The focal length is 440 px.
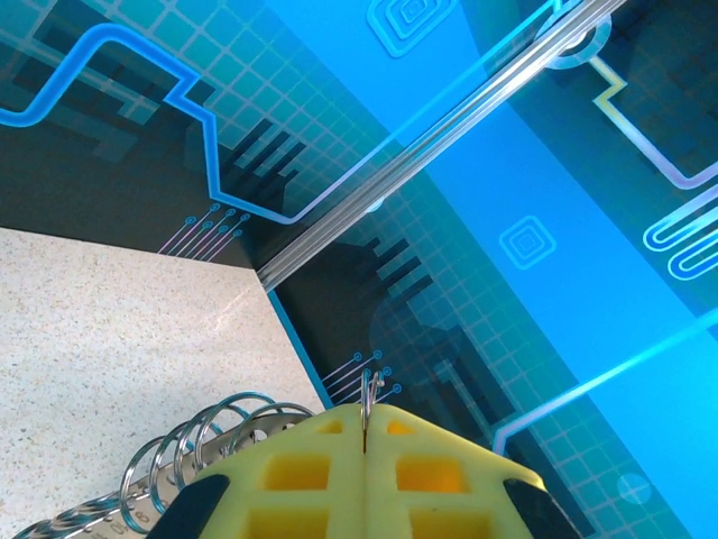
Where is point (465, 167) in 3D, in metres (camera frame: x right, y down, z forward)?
(0.196, -0.187, 0.808)

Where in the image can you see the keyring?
[182,450]

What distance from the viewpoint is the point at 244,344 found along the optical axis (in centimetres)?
75.3

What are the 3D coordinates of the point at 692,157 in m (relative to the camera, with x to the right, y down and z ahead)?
(0.503, -0.167, 0.651)

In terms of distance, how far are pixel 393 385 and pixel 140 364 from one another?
1.478 feet

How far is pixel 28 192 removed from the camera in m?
0.500

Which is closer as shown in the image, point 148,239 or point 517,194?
point 148,239

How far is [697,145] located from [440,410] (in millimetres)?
586

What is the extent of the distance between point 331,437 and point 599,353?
0.726 meters

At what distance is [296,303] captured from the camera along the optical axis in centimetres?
94.6

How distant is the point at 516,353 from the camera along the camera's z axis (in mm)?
737

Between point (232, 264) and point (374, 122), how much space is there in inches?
15.38

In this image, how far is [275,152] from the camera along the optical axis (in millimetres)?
663

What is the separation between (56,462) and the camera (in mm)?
414

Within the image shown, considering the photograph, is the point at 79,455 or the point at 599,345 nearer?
the point at 79,455

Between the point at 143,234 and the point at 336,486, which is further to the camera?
the point at 143,234

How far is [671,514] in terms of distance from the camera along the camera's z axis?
0.622m

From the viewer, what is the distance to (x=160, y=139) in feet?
1.761
